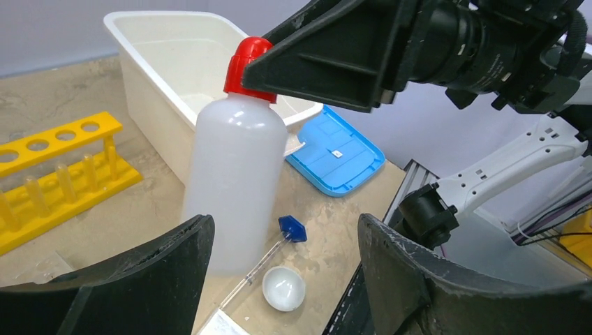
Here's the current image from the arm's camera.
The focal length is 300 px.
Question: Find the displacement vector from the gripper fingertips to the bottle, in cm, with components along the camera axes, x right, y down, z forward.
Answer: (-2.7, -4.6, 2.6)

